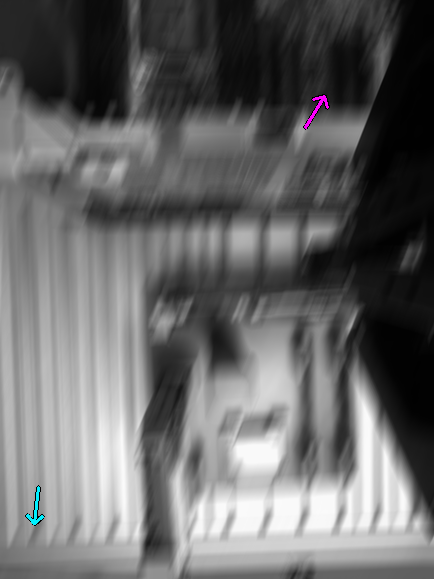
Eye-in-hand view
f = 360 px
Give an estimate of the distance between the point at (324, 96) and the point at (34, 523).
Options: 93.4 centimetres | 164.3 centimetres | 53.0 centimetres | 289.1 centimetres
53.0 centimetres

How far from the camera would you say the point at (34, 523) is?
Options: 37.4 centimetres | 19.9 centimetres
37.4 centimetres

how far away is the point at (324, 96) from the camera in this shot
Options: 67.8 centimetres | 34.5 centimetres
34.5 centimetres

